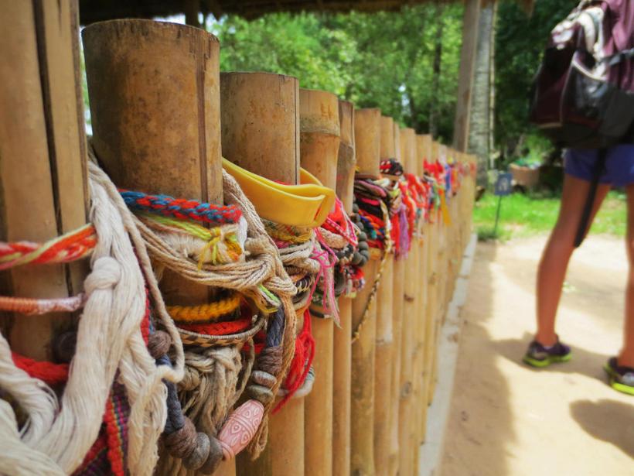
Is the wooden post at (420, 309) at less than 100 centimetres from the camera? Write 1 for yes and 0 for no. 0
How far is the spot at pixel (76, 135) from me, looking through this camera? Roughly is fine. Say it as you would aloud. Eighty-nine centimetres.
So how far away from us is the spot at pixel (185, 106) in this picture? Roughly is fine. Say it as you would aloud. Ninety-six centimetres.
